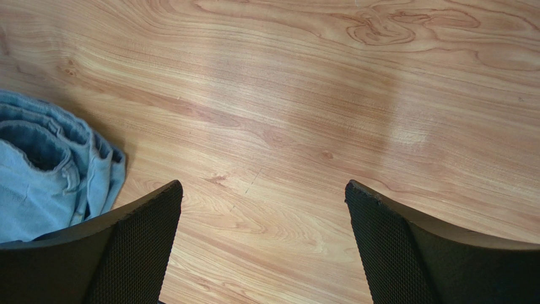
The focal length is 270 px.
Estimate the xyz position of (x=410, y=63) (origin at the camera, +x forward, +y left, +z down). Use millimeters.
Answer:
(193, -103, -62)

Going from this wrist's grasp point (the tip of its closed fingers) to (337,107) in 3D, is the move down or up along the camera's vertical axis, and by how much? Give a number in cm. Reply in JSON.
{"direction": "up", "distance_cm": 5.2}

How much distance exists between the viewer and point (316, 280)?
0.899 ft

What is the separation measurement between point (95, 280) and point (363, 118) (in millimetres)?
196

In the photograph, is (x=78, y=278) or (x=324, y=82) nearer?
(x=78, y=278)

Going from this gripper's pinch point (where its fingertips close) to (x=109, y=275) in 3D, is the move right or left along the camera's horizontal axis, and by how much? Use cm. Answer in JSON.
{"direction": "left", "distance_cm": 4.6}

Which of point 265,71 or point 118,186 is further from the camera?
point 118,186

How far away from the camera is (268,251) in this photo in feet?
0.921

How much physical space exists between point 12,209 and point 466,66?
1.524 ft

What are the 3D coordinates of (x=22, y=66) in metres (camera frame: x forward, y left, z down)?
(0.299, 0.270, -0.094)

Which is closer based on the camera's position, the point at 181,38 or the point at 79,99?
the point at 181,38

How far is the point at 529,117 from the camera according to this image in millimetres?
183

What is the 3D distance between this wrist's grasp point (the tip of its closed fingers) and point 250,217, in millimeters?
135

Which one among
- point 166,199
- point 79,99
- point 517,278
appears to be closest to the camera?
point 517,278

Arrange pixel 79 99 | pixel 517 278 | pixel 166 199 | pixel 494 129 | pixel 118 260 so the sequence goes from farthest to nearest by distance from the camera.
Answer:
1. pixel 79 99
2. pixel 494 129
3. pixel 166 199
4. pixel 118 260
5. pixel 517 278

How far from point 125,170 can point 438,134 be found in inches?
12.05

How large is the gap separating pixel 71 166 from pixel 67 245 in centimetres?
27.6

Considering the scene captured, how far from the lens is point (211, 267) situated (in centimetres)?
31.1

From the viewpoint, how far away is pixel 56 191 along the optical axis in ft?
0.968

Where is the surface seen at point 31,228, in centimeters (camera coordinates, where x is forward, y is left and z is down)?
(31.3, 27.4, 9.0)

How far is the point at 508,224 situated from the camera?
0.207m

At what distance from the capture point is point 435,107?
0.197 meters

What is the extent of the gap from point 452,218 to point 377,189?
0.062m

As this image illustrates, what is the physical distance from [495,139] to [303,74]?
14.7cm

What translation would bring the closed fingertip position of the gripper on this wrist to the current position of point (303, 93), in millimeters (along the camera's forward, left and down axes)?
(71, -31, -64)

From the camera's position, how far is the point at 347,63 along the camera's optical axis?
20.5cm

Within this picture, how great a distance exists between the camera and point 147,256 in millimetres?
105
